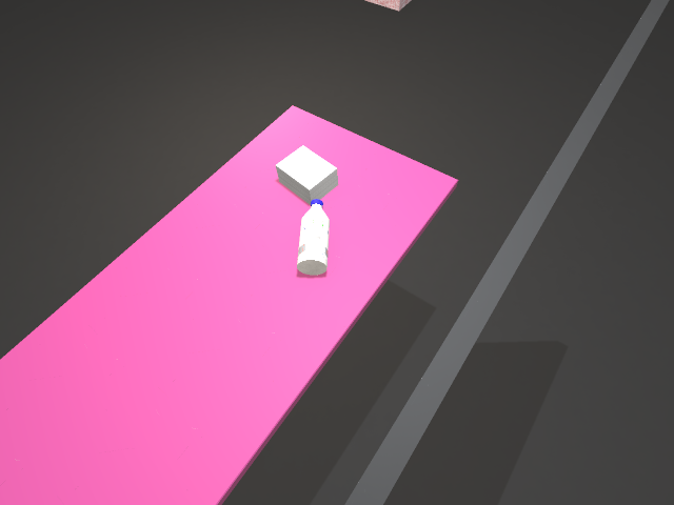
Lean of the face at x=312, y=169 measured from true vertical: 90 deg
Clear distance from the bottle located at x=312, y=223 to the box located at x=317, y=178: 0.6 inches
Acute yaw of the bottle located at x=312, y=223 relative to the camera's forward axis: 6 deg
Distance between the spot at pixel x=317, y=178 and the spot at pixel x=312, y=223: 5.5 inches
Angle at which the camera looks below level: 57 deg
